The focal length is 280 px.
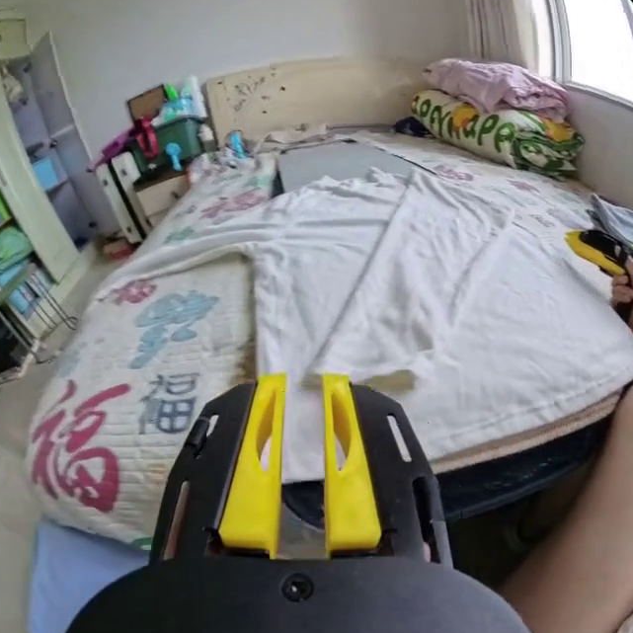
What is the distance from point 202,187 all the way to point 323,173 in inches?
27.02

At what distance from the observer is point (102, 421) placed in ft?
1.002

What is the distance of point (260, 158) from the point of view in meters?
1.635

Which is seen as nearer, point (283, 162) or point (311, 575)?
point (311, 575)

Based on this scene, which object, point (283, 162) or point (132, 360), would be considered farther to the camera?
point (283, 162)

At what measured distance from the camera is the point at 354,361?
1.098ft

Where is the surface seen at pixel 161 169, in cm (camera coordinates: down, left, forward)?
(-126.5, 123.6, 194.2)

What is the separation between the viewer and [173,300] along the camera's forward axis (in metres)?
0.528

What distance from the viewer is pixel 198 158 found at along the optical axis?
1.822 metres

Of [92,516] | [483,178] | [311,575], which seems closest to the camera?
[311,575]

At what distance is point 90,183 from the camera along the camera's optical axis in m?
2.081

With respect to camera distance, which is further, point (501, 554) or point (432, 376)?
point (501, 554)

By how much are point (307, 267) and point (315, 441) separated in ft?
1.039

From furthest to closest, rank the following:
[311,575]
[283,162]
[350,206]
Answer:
[283,162] → [350,206] → [311,575]

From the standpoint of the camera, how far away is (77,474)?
255 mm

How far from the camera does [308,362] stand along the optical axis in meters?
0.342

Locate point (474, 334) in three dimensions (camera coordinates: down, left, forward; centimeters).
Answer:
(1.7, -21.1, 33.9)

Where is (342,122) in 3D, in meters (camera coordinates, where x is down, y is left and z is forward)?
(-1.681, -0.228, 2.122)

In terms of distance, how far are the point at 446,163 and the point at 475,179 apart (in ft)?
0.841

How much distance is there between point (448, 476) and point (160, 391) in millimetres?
382

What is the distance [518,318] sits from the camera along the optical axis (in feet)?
1.137

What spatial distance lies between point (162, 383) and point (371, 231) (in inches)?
18.87

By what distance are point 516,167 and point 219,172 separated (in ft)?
5.564
